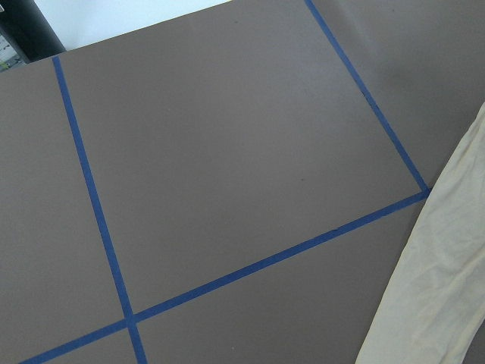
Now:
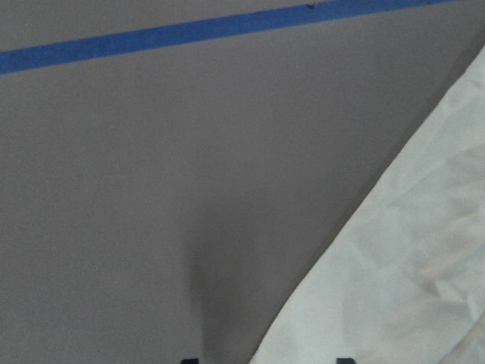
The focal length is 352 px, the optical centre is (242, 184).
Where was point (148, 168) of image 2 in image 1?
[287, 310]
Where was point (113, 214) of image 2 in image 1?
[278, 331]
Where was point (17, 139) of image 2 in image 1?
[238, 307]
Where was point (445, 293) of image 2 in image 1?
[426, 344]
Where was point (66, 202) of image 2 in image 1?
[260, 330]
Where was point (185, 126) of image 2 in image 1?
[297, 290]
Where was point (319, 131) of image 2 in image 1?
[351, 281]
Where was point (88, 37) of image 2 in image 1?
[255, 262]
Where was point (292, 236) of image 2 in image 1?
[351, 329]
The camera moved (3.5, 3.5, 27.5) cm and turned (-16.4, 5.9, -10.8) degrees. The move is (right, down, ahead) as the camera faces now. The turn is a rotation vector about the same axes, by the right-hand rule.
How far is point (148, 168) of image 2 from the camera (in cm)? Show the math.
Same point in image 1: (287, 310)
Lens distortion: small
Corrected for the turn = (287, 310) rotated by (16.4, -5.9, 10.8) degrees = (235, 207)
Disparity in x = 235 - 148 = 87 px
Pixels from centre = 235 - 242 = -7 px
Depth = (focal length * move right - pixels from centre * move ahead) / disparity = (352 * 3.5 - (-7) * 27.5) / 87 = (1232 - (-192.5)) / 87 = 1424.5 / 87 = 16.4 cm
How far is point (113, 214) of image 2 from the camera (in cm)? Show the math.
Same point in image 1: (278, 331)
Lens distortion: small
Corrected for the turn = (278, 331) rotated by (16.4, -5.9, 10.8) degrees = (223, 223)
Disparity in x = 223 - 113 = 110 px
Pixels from centre = 223 - 242 = -19 px
Depth = (focal length * move right - pixels from centre * move ahead) / disparity = (352 * 3.5 - (-19) * 27.5) / 110 = (1232 - (-522.5)) / 110 = 1754.5 / 110 = 15.9 cm
